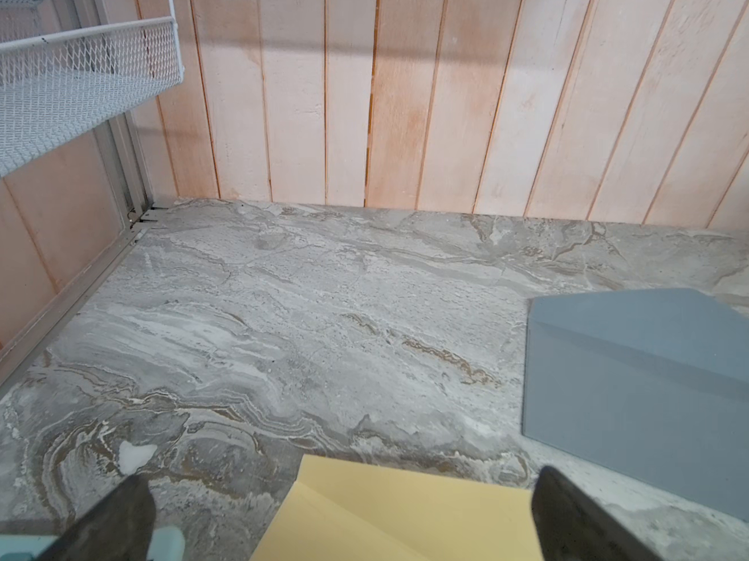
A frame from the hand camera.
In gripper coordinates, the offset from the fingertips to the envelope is 1 centimeter right, 11 centimeters down and 5 centimeters forward.
